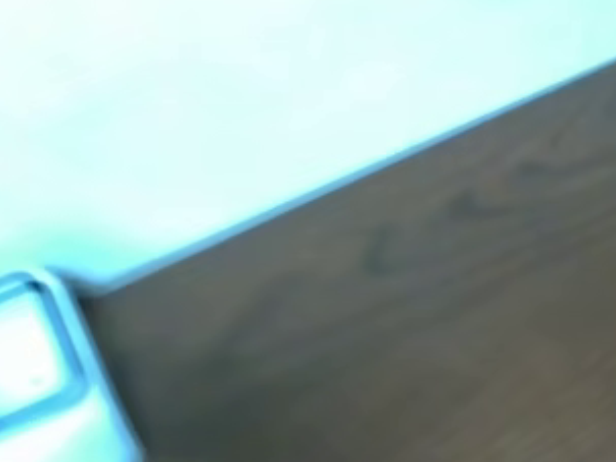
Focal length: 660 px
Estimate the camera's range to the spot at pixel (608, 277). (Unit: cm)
~46.6 centimeters

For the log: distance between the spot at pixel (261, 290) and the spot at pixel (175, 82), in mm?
~157 millimeters

